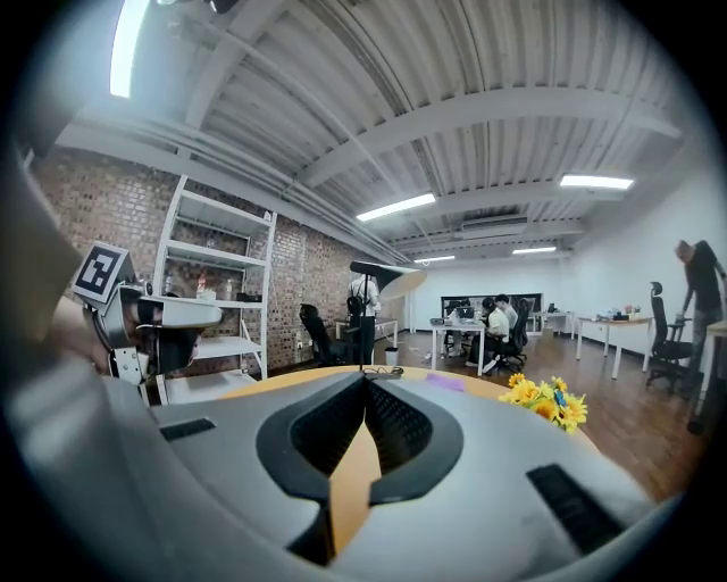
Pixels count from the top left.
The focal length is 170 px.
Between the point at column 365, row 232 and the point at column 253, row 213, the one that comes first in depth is the point at column 253, row 213.
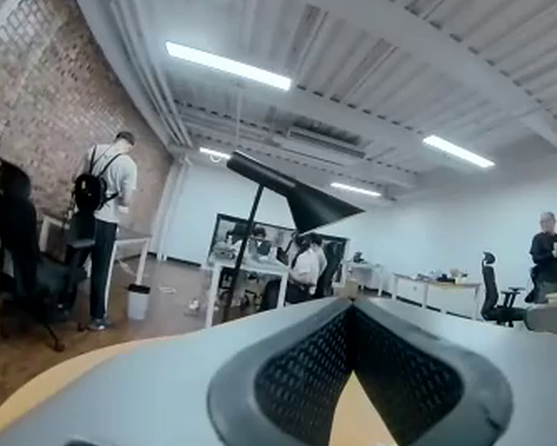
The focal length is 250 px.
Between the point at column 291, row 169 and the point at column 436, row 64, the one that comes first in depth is the point at column 436, row 64.
